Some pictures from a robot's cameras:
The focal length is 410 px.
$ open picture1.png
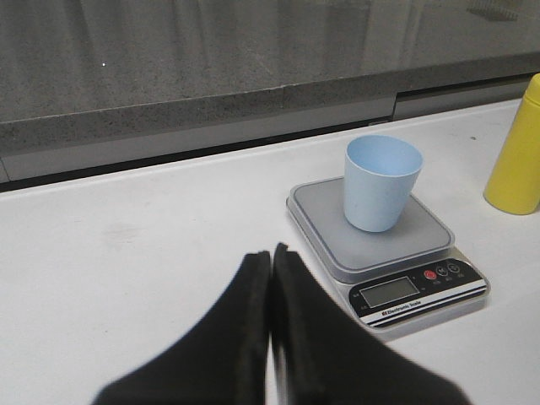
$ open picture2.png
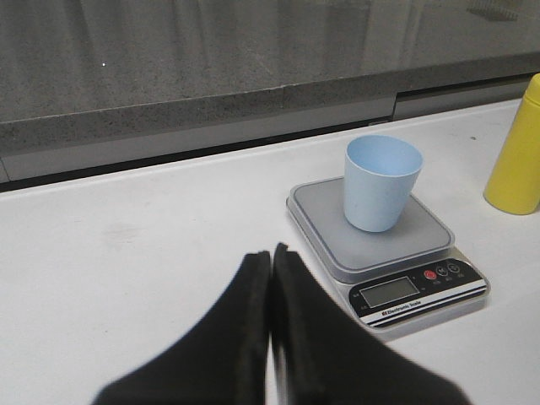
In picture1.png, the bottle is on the right.
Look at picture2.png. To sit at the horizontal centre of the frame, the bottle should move left.
